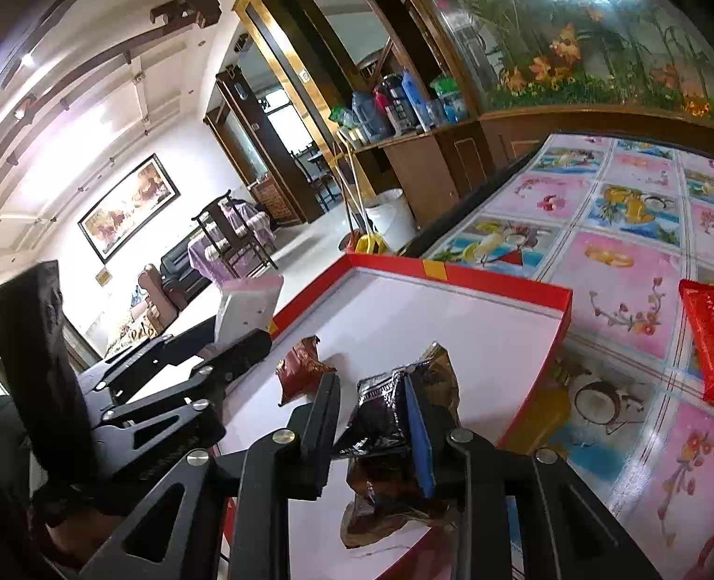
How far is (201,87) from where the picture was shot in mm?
3101

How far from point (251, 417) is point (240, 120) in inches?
154.90

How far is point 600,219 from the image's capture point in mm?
232

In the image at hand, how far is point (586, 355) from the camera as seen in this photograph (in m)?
0.15

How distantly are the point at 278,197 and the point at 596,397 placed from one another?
13.718 feet

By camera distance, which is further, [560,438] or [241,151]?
[241,151]

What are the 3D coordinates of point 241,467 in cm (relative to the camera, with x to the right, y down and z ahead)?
(-3.4, 5.0, 6.6)

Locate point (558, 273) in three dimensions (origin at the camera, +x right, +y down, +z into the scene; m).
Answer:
(0.182, -0.018, 0.215)

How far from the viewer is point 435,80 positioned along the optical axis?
3.696 feet

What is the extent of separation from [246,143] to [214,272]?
7.508ft

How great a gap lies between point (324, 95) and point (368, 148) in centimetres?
56.7

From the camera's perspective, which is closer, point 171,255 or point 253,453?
point 253,453

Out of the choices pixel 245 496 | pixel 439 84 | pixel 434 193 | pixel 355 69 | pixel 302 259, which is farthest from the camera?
pixel 302 259

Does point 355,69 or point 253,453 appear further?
point 355,69

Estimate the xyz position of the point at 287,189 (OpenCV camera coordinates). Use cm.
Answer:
(-91.2, -132.7, 355.1)

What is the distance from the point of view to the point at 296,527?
135 mm

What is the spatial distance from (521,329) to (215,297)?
3.65m

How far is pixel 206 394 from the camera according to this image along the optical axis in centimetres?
11.7

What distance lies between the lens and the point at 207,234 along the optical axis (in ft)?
8.16

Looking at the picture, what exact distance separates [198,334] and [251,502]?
15.2 cm

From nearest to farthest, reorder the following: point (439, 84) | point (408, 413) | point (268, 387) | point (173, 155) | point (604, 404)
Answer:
point (408, 413) → point (604, 404) → point (268, 387) → point (439, 84) → point (173, 155)

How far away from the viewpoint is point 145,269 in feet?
11.48

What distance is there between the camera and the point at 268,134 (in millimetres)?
3219
